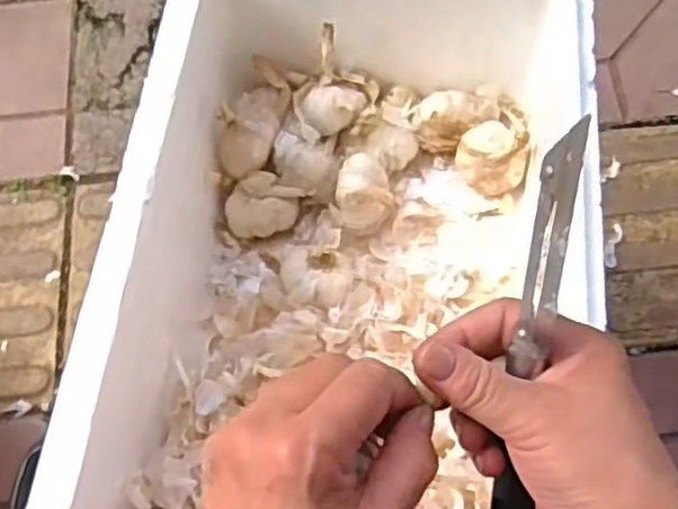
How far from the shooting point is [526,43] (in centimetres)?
57.1

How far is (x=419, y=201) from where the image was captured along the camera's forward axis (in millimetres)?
626

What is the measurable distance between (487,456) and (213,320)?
31.4cm

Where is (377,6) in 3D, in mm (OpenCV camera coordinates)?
(29, -180, 571)

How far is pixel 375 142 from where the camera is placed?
617 mm

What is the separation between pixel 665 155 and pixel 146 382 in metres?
0.744

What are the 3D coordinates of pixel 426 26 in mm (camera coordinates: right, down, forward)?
(66, -170, 583)

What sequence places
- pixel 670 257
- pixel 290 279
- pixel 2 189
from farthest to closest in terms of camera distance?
pixel 2 189
pixel 670 257
pixel 290 279

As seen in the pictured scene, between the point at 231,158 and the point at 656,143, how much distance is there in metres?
0.611

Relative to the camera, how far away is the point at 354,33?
1.956 ft

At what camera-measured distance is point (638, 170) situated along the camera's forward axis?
94.6cm

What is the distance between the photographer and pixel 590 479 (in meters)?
0.259

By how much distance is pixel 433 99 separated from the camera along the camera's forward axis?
0.615 meters

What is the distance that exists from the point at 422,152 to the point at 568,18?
6.31 inches

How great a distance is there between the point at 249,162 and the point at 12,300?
48.3 centimetres

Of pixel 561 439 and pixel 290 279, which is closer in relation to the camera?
pixel 561 439

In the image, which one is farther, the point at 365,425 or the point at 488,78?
the point at 488,78

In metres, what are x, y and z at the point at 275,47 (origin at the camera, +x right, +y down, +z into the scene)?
(-0.049, -0.161, 0.615)

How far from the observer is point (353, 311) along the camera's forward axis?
0.559 metres

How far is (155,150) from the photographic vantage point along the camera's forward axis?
48.0 cm

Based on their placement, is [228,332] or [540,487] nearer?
[540,487]

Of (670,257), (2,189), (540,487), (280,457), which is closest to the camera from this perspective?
(280,457)

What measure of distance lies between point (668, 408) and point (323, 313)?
1.536 ft
